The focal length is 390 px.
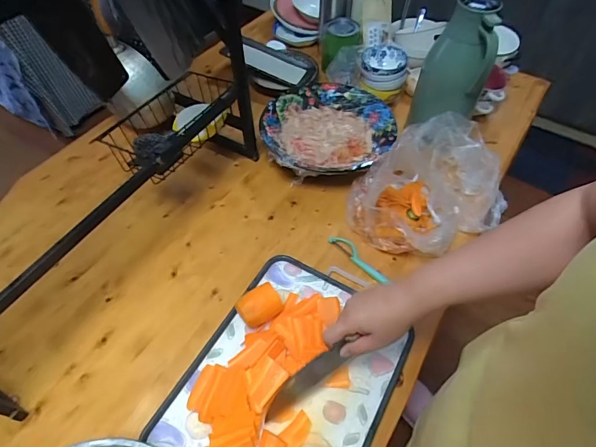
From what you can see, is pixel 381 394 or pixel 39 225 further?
pixel 39 225

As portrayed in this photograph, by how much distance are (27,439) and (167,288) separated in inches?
11.38

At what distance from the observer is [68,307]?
689 millimetres

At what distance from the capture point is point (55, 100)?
1838mm

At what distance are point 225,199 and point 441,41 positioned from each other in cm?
54.7

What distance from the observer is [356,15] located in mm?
1020

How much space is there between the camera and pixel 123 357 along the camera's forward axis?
64.5 cm

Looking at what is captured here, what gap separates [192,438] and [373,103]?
2.460 feet

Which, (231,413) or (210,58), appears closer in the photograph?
(231,413)

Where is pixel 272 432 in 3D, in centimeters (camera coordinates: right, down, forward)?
(-3.7, 30.0, 55.9)

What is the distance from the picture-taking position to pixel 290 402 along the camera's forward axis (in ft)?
1.821

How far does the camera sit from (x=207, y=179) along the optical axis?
0.878m

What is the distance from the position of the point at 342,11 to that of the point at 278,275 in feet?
2.416

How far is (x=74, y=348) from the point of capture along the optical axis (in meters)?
0.651

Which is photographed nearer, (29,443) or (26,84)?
(29,443)

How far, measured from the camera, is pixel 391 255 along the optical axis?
0.752 meters

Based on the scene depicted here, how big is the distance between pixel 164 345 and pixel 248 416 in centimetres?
21.0

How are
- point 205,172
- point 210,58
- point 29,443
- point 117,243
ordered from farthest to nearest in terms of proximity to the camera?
point 210,58 > point 205,172 > point 117,243 > point 29,443

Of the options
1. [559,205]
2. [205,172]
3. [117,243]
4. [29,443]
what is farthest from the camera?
[205,172]

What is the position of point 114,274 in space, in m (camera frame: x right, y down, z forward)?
(-0.344, 0.096, 0.724)

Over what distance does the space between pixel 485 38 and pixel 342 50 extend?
0.391 meters

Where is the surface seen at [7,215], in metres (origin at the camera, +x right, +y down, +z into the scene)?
(-0.628, -0.017, 0.831)

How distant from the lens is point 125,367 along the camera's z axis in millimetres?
637
